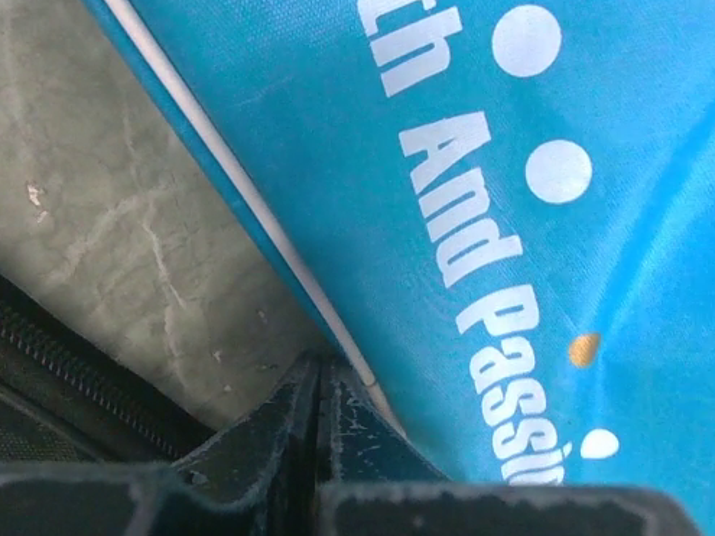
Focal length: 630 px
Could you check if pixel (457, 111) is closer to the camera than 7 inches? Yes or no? yes
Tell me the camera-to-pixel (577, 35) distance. 4.6 inches
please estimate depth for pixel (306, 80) 4.3 inches
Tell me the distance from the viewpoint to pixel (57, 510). 1.3 inches
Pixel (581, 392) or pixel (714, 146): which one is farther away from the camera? pixel (581, 392)
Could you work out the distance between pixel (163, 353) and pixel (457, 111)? 3.1 inches
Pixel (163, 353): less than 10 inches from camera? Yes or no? yes
